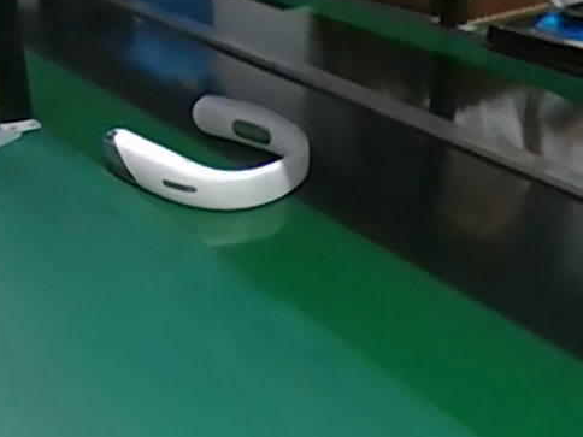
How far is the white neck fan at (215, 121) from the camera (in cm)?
83.1
